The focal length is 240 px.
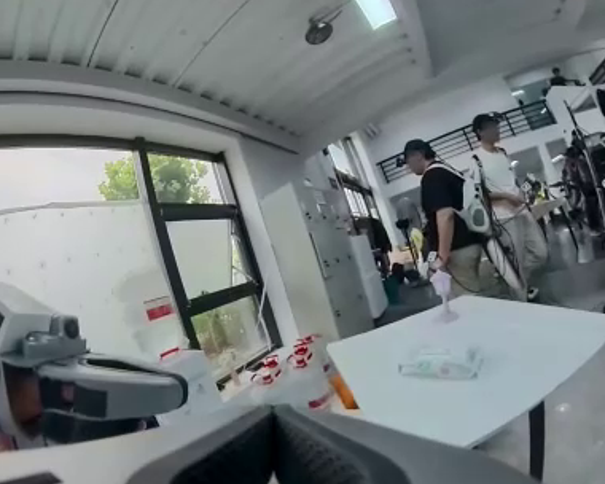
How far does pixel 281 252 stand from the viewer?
2.250 m

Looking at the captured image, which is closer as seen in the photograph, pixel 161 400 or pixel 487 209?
pixel 161 400

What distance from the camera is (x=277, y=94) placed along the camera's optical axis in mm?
2460

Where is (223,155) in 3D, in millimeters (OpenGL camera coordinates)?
(-855, 992, -2562)

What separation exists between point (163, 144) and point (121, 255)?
1.158 meters

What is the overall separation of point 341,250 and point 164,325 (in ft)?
6.074

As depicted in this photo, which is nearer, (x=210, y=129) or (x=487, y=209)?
(x=487, y=209)

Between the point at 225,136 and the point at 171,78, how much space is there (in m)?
0.761

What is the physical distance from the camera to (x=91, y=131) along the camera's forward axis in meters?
1.403

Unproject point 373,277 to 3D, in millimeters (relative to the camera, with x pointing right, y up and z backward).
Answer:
(891, -431, -2943)

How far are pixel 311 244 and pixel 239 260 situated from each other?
81.7cm

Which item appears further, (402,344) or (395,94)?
(395,94)

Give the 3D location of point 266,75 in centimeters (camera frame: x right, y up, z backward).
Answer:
(-30.4, 162.3, -212.7)

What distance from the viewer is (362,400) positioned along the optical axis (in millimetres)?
489

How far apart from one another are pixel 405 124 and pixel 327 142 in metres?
4.785

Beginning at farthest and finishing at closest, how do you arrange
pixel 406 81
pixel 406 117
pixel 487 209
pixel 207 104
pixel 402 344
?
pixel 406 117, pixel 406 81, pixel 207 104, pixel 487 209, pixel 402 344

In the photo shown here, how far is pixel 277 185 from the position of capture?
279.4 centimetres

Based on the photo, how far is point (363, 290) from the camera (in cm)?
266.4

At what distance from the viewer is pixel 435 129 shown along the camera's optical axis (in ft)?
20.403

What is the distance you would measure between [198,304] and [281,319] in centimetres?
89.5

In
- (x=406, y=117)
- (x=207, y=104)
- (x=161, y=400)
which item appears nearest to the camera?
(x=161, y=400)

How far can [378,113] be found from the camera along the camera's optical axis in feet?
9.361

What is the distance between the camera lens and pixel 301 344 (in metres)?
1.839
